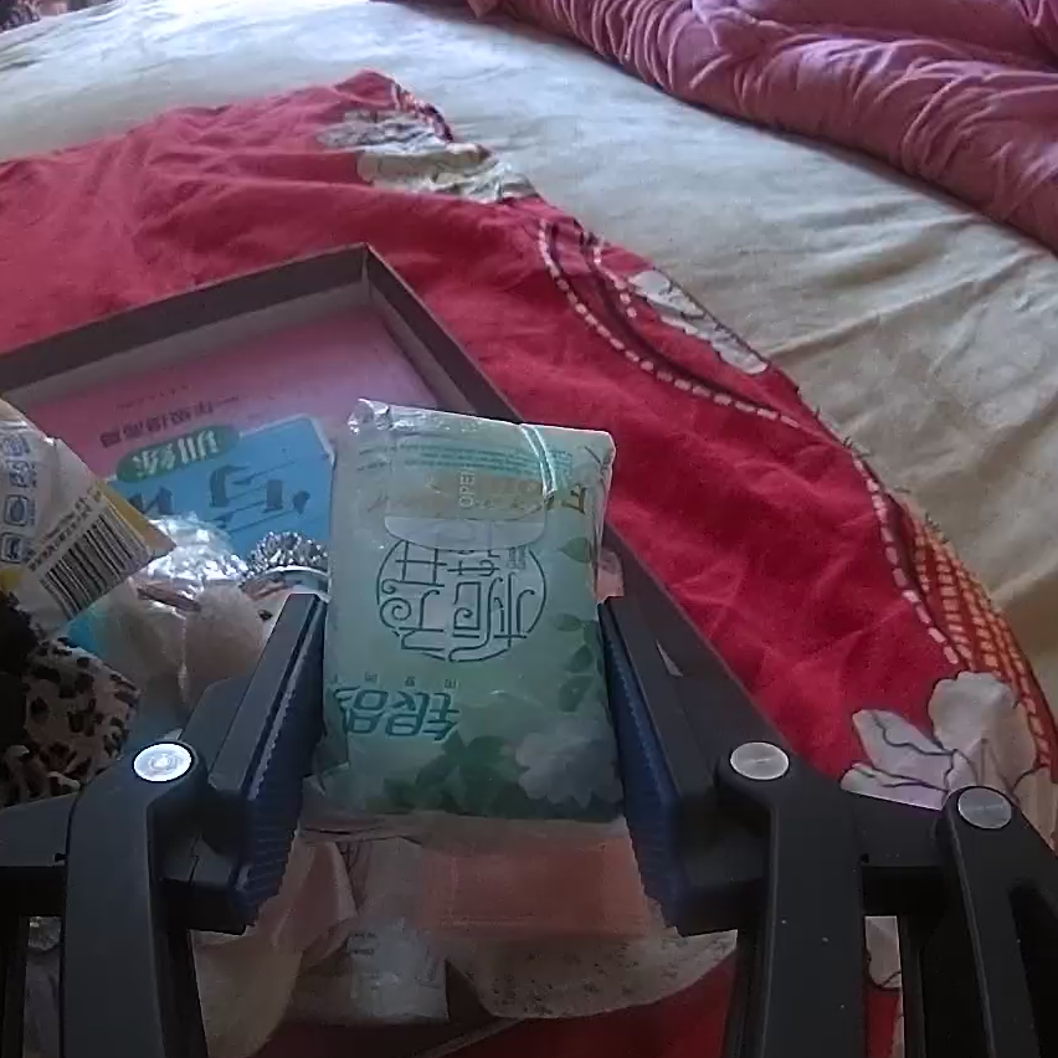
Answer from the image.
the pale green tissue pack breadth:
0.039 metres.
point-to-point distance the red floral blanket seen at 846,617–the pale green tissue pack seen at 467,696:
0.170 metres.
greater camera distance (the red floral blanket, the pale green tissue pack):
The red floral blanket.
